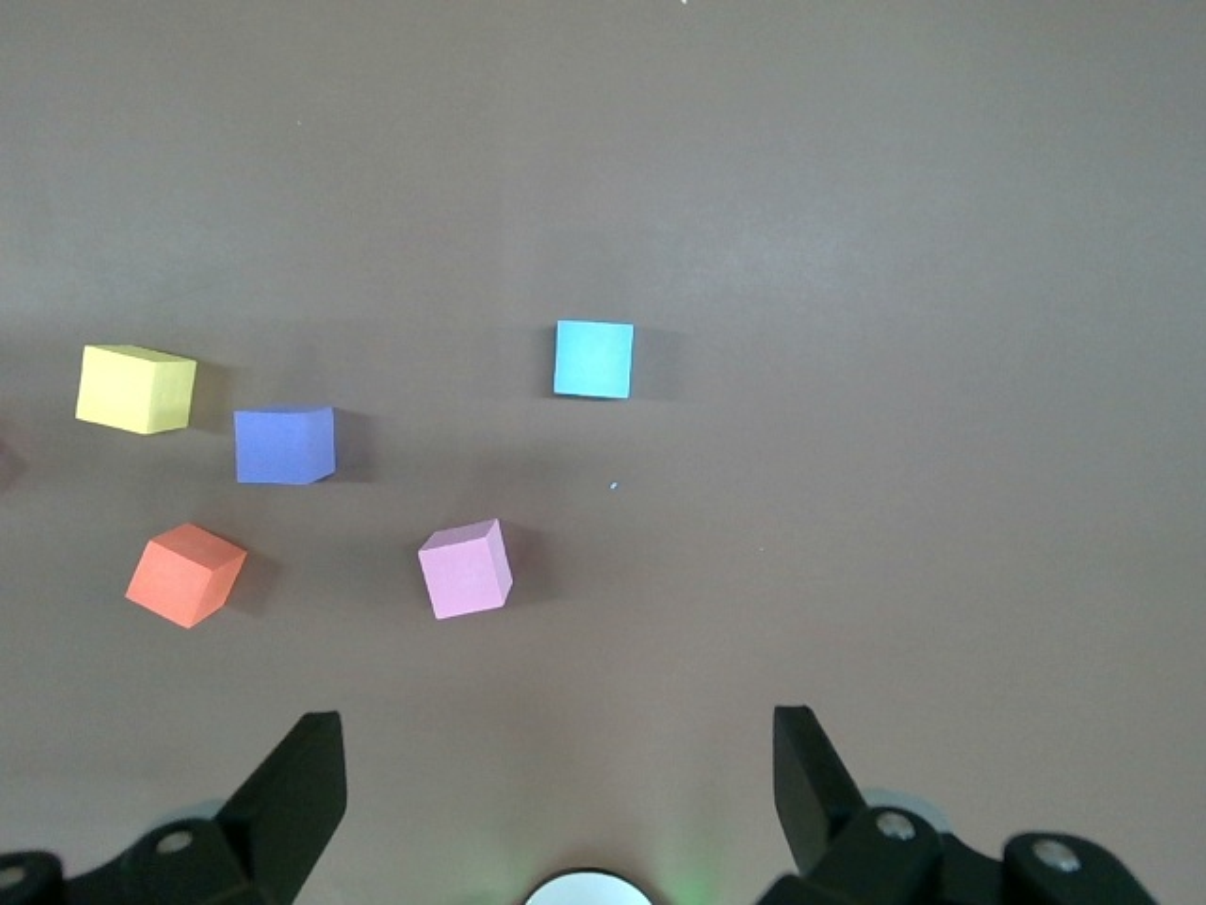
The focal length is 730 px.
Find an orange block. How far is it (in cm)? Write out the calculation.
Pixel: (185, 577)
Endpoints: (142, 552), (228, 595)
Size in pixels = √((228 - 142)² + (595 - 552)²) = 96 px
Physical size ≈ 8.1 cm
Distance = focal length · physical size / size in pixels = 730 · 8.1 / 96 = 61.6 cm
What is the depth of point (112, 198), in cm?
63.3
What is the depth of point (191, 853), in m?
0.100
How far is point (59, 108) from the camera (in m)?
0.623
